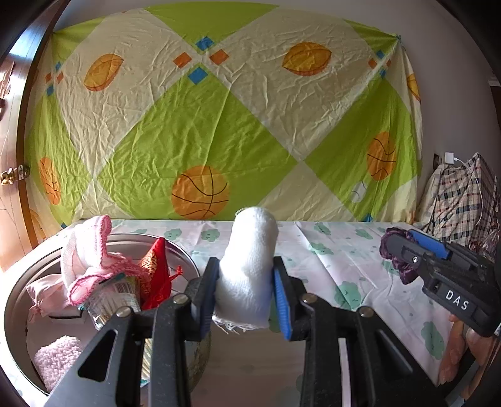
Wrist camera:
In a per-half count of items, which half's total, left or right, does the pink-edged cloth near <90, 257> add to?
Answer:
left
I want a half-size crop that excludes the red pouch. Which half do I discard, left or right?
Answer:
left
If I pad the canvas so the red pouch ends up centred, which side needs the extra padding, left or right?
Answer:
left
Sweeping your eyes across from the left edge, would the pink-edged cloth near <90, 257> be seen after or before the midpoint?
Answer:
before
